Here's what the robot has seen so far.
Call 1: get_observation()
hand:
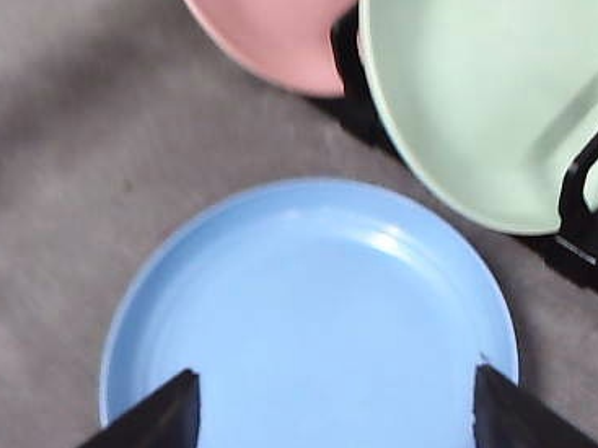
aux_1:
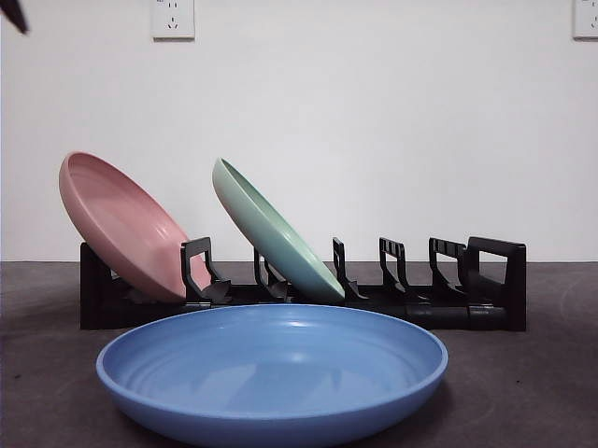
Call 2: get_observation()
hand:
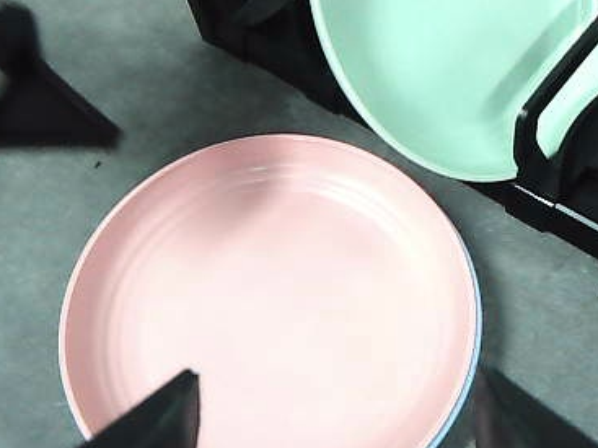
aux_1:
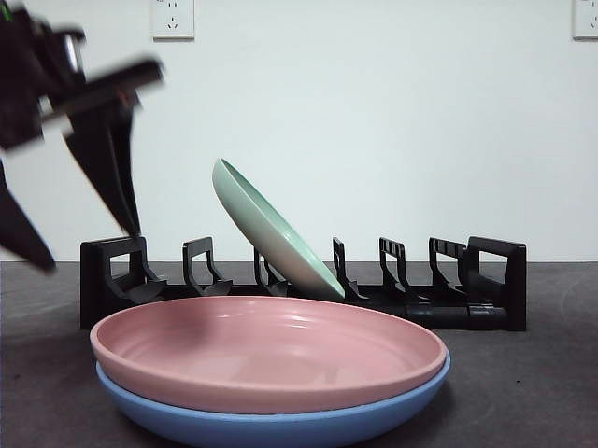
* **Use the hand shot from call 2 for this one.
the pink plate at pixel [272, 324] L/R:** left
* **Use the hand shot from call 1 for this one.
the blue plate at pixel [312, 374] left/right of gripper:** left
